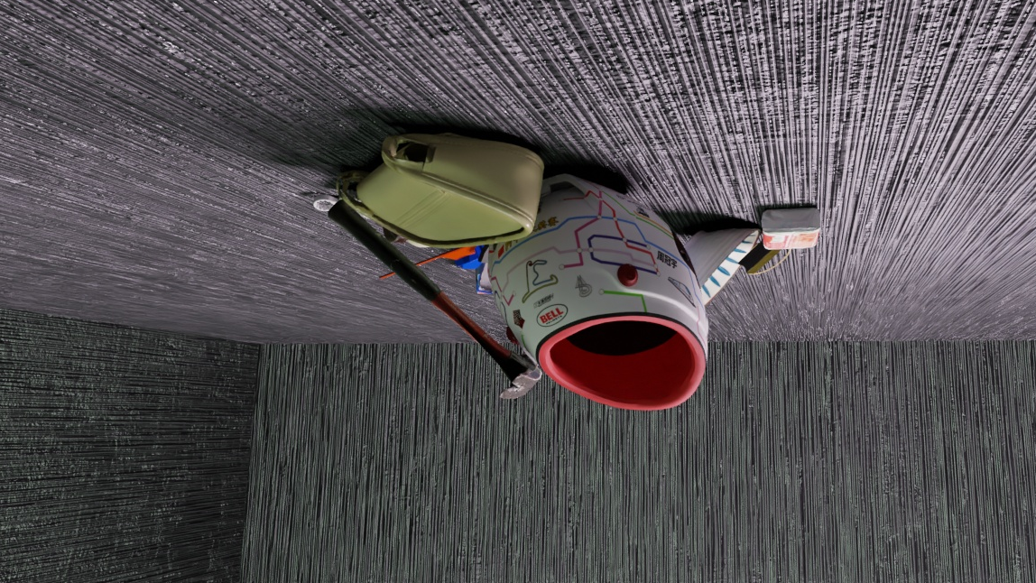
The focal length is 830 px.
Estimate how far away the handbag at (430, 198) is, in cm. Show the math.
Edges: (347, 181), (537, 210)
Real size parallel to the image plane ≈ 21.7 cm
Size in the image = √((537 − 347)² + (210 − 181)²) = 192 px
Distance from the camera = focal length × real size ÷ size in the image = 830 × 21.7 ÷ 192 = 93.8 cm
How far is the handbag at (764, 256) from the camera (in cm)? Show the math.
Edges: (739, 264), (789, 251)
Real size parallel to the image plane ≈ 8.3 cm
Size in the image = √((789 − 739)² + (264 − 251)²) = 52 px
Distance from the camera = focal length × real size ÷ size in the image = 830 × 8.3 ÷ 52 = 132.5 cm
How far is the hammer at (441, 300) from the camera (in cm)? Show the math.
Edges: (327, 214), (530, 390)
Real size parallel to the image plane ≈ 32.3 cm
Size in the image = √((530 − 327)² + (390 − 214)²) = 269 px
Distance from the camera = focal length × real size ÷ size in the image = 830 × 32.3 ÷ 269 = 99.7 cm
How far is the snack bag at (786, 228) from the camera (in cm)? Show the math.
Edges: (761, 227), (820, 227)
Real size parallel to the image plane ≈ 8.5 cm
Size in the image = 820 − 761 = 59 px
Distance from the camera = focal length × real size ÷ size in the image = 830 × 8.5 ÷ 59 = 119.6 cm
